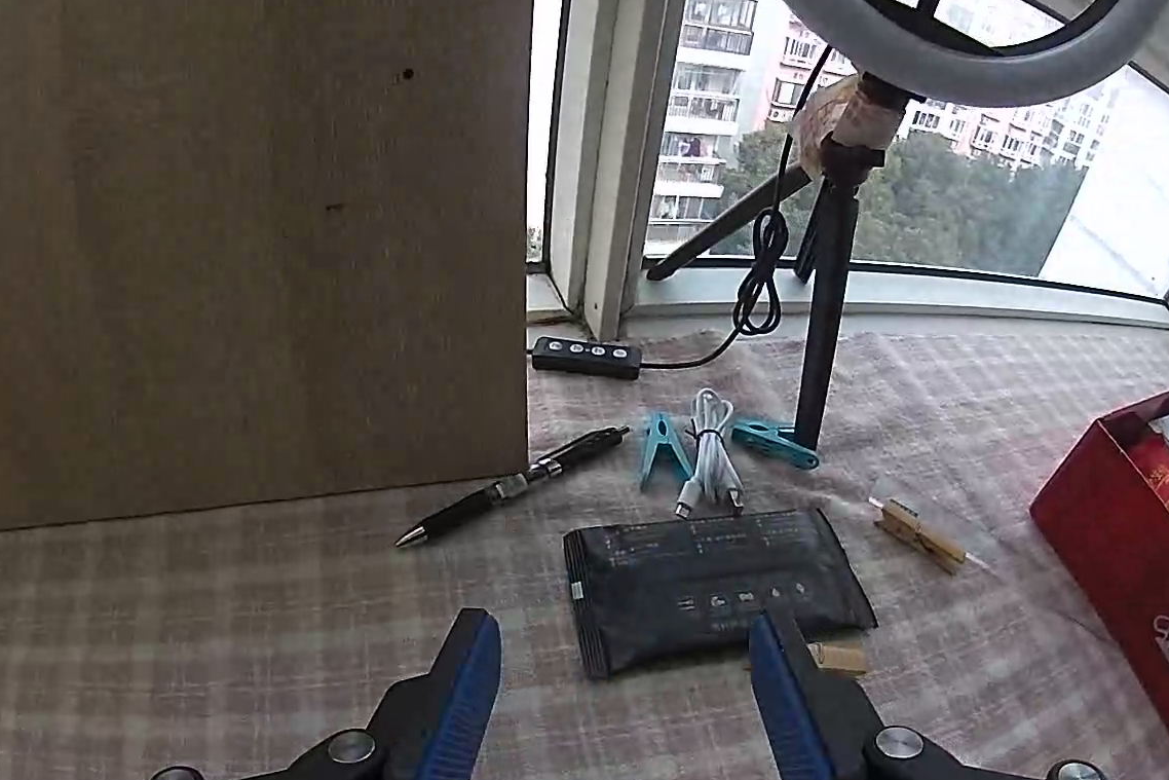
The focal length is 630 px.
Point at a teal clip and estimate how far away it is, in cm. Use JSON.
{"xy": [758, 434], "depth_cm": 36.8}
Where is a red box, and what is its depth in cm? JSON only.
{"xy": [1152, 624], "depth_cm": 27.5}
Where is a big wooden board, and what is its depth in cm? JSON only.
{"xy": [171, 86], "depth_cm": 17.3}
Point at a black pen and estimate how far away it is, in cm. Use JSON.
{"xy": [604, 439], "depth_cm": 35.6}
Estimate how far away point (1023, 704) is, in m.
0.273
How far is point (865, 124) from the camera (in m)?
0.272
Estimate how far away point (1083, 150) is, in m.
0.464
